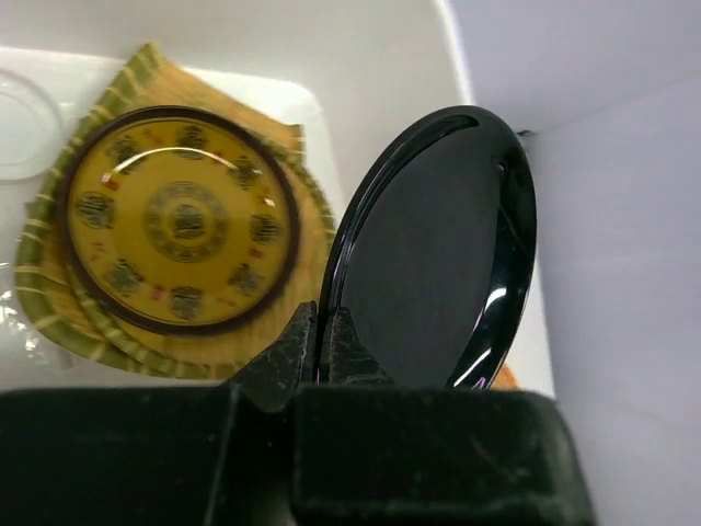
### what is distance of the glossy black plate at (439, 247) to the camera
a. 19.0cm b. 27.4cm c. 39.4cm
a. 19.0cm

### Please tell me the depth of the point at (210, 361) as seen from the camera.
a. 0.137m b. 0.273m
b. 0.273m

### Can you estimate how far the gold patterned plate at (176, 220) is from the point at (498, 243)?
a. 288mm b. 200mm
b. 200mm

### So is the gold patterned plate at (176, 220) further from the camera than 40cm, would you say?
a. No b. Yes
a. No

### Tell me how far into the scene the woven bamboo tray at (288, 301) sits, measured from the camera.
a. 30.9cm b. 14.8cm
a. 30.9cm

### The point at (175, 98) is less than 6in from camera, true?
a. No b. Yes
a. No

